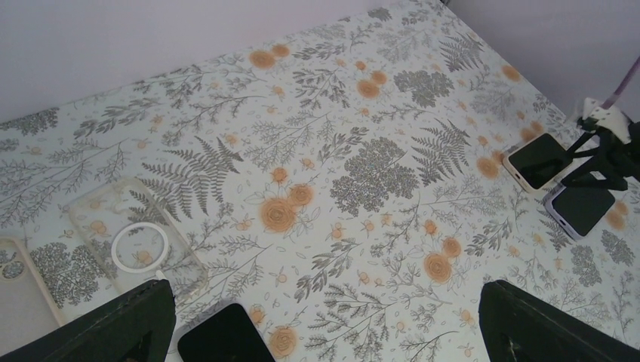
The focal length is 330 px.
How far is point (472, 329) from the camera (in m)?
0.401
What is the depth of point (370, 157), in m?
0.485
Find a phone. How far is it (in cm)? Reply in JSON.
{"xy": [539, 161], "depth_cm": 56.6}
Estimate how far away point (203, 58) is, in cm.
48.4
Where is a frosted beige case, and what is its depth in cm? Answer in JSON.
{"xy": [29, 313], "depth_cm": 29.3}
